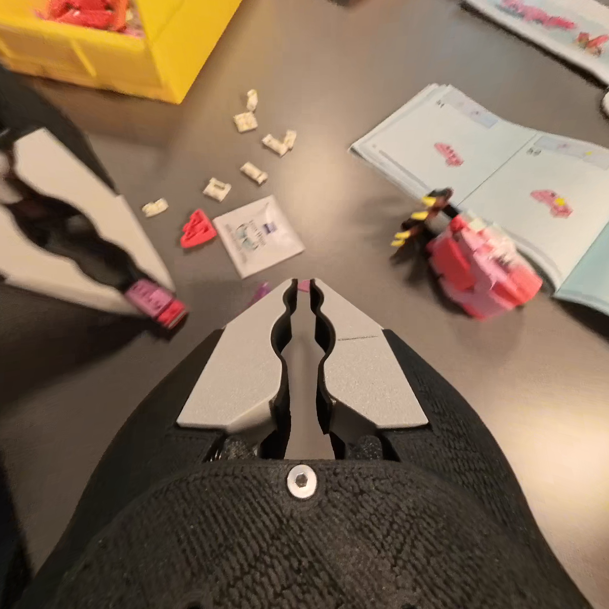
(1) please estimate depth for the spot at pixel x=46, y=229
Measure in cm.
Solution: 19.4 cm.
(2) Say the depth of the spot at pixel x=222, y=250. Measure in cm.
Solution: 19.1 cm.
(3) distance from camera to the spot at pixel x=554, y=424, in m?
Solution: 0.156 m.
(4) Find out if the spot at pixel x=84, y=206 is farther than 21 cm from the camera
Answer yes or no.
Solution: No.
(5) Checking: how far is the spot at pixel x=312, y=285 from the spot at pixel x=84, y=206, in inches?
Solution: 5.2 in.
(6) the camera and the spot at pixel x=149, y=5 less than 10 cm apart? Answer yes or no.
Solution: No.
